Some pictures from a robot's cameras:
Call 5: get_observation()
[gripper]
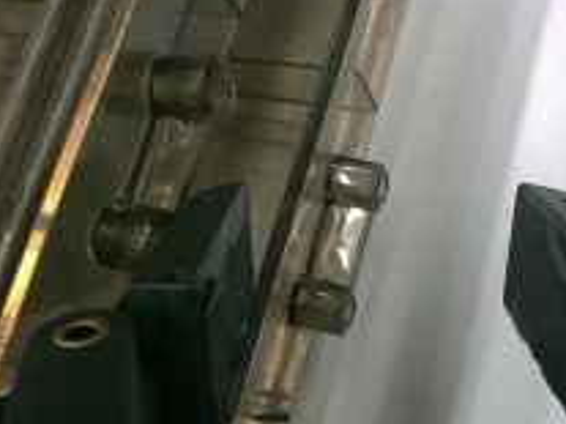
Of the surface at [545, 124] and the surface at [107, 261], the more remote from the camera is the surface at [545, 124].
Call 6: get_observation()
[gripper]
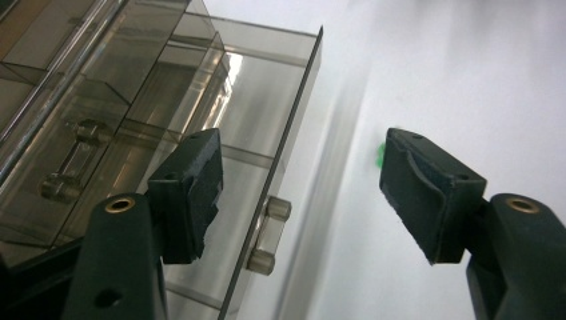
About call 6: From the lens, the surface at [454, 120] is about 19.1 centimeters away.
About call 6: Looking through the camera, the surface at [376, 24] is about 23.2 centimeters away.
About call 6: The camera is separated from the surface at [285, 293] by 16.5 centimeters.
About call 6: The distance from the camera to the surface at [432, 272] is 15.8 centimeters.
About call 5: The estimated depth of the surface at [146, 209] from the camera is 9.1 centimeters.
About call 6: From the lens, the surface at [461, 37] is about 21.5 centimeters away.
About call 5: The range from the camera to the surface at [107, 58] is 8.7 centimeters.
